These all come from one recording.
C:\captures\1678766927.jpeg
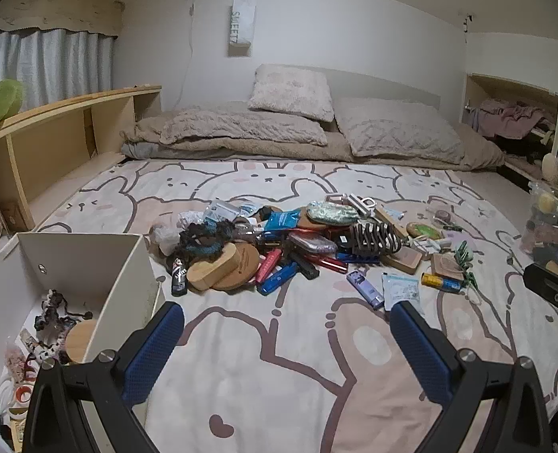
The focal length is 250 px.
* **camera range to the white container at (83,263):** 24.7 cm
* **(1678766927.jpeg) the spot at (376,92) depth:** 118.6 cm
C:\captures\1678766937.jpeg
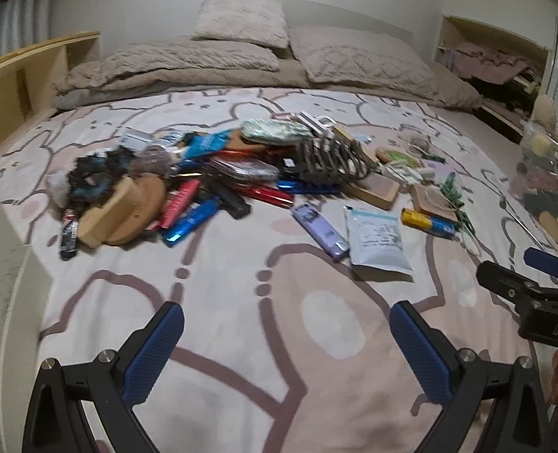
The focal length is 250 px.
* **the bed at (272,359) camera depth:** 15.5 cm
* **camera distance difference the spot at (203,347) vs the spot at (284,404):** 2.6 cm
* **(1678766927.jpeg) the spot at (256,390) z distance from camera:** 21.7 cm
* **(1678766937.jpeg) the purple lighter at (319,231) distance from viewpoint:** 24.5 cm
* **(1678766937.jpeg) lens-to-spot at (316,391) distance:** 13.8 cm
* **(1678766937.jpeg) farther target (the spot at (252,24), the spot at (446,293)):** The spot at (252,24)
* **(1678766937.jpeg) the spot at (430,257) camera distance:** 23.6 cm
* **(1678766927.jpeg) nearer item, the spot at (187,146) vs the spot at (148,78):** The spot at (187,146)
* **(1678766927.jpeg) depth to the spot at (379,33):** 98.4 cm
